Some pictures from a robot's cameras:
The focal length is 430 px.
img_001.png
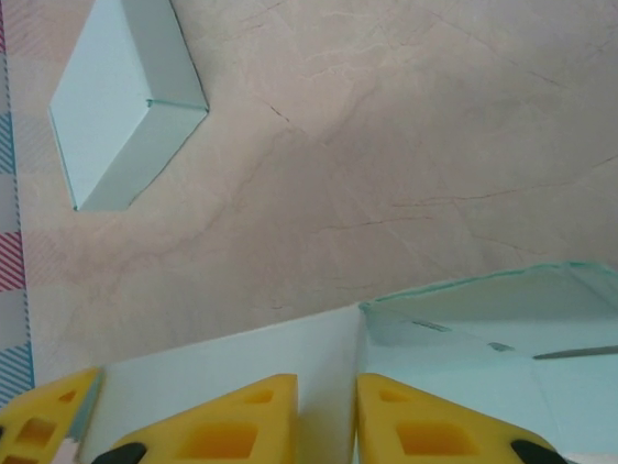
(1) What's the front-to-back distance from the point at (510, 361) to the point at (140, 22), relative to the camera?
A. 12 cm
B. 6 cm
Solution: A
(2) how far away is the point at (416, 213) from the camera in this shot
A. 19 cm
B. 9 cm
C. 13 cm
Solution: A
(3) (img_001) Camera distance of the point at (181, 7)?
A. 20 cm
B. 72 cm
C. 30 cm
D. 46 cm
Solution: C
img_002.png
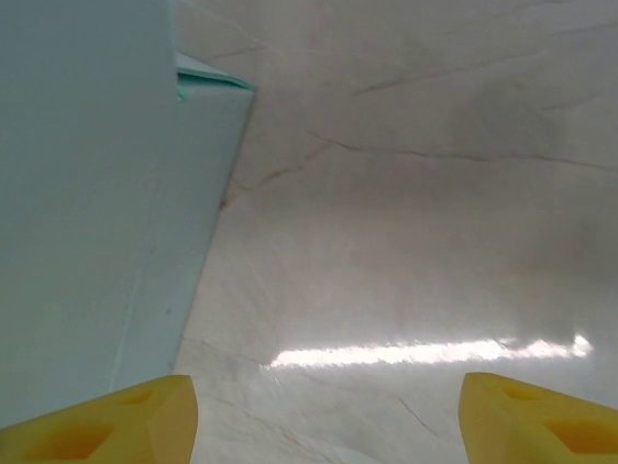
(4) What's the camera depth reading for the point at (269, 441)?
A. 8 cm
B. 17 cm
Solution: B
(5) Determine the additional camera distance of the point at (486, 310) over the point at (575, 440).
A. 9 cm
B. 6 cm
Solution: B
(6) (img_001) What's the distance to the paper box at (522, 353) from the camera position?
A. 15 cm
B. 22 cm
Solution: A
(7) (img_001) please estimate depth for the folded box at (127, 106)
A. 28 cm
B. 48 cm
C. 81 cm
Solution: A
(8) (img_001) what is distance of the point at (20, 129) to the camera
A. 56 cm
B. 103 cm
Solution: A
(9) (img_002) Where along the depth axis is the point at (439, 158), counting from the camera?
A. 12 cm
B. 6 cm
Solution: A
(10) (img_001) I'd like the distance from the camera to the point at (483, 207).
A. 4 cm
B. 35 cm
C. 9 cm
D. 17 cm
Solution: D
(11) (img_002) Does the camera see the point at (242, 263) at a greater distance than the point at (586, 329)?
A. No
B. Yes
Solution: B
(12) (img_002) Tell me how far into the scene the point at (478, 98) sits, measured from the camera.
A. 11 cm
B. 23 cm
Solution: A
